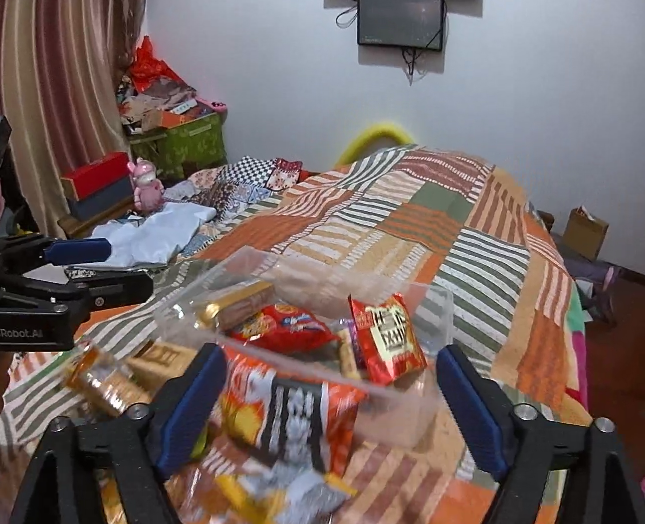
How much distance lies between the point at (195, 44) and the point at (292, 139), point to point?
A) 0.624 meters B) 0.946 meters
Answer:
B
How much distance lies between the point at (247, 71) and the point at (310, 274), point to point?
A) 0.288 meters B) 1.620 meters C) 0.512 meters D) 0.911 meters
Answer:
B
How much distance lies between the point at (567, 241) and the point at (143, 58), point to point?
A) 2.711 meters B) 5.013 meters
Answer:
A
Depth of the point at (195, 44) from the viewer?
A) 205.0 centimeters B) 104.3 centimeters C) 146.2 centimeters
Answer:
C
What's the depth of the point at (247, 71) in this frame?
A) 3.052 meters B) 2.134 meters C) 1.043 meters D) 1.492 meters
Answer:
D
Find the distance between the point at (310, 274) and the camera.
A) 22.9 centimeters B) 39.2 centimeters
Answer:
B
